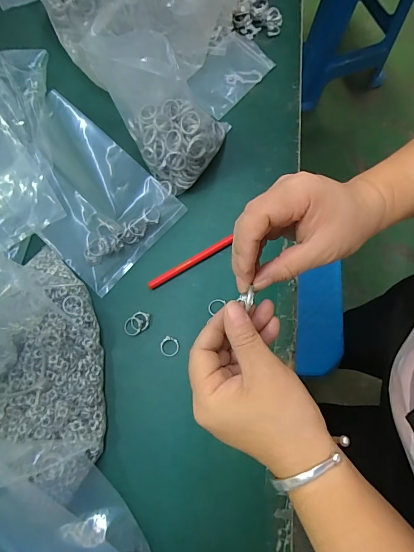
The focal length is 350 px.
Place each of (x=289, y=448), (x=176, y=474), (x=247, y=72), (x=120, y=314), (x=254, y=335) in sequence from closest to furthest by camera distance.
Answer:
(x=289, y=448) < (x=254, y=335) < (x=176, y=474) < (x=120, y=314) < (x=247, y=72)

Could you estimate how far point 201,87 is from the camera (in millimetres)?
485

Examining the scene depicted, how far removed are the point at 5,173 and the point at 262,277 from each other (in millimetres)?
358

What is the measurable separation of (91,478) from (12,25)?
0.611 m

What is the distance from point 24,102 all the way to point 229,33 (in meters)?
0.302

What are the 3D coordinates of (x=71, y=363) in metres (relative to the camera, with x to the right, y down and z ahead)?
(-0.143, 0.093, 0.369)

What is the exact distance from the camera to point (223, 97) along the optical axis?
488mm

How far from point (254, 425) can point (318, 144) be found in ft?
4.062

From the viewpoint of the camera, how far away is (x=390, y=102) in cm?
136.9

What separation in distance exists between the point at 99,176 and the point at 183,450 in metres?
0.325

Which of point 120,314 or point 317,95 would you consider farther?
point 317,95

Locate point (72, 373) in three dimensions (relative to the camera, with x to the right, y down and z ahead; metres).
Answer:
(-0.141, 0.102, 0.367)

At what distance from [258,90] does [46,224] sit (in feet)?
1.115

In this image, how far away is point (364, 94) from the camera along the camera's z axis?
4.358 feet

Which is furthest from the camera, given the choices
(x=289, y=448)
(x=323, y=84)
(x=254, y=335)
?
(x=323, y=84)

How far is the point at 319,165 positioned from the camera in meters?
1.250

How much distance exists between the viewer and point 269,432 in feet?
0.661

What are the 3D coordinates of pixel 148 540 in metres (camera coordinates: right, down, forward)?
(-0.059, 0.263, 0.347)

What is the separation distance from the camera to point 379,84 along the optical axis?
4.283 ft

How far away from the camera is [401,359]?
37.2cm

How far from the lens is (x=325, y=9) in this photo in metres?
1.059

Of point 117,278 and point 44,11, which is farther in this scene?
point 44,11

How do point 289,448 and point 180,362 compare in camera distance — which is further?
point 180,362
